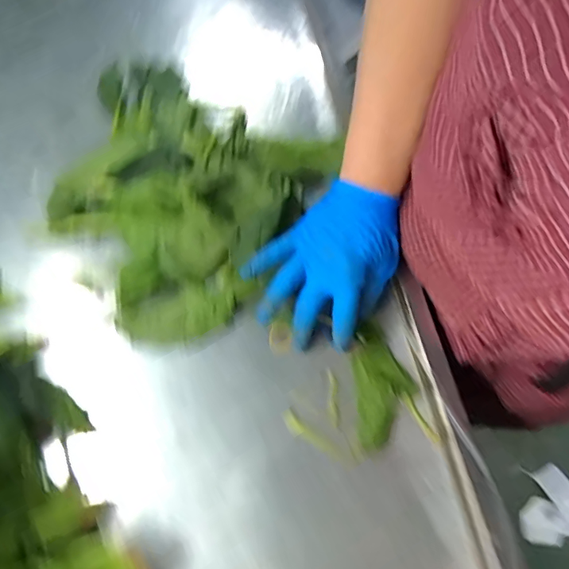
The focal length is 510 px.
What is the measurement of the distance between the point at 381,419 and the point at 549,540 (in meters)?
0.95

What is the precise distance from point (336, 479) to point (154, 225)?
0.997 feet

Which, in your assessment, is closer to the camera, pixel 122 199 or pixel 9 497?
pixel 9 497

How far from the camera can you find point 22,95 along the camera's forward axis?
66.2cm

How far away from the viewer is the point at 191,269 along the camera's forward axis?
0.53 meters

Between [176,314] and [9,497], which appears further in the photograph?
[176,314]

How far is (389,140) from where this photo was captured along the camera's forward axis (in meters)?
0.44

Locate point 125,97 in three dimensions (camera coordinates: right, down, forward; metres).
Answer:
(-0.196, -0.230, 0.623)

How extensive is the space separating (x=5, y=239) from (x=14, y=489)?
29.0cm

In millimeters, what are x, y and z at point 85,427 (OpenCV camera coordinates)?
(-188, 135, 478)

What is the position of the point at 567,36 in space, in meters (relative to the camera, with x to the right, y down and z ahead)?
(0.109, -0.095, 0.195)

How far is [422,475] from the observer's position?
47.0 centimetres

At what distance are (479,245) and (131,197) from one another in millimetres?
361

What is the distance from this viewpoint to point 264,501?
0.46 m

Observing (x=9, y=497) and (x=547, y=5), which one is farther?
(x=9, y=497)

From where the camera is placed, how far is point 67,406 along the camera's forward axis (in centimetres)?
47.9

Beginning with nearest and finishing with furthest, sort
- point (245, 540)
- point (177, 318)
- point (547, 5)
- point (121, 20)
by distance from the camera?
point (547, 5)
point (245, 540)
point (177, 318)
point (121, 20)

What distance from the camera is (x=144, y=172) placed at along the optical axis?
1.784ft

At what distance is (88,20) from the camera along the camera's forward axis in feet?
2.32

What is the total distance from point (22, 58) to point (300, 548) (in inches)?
27.42

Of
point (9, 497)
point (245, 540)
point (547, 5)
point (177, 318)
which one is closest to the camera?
point (547, 5)

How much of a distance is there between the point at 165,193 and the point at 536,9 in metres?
0.40

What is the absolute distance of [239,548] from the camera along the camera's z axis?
1.433 feet
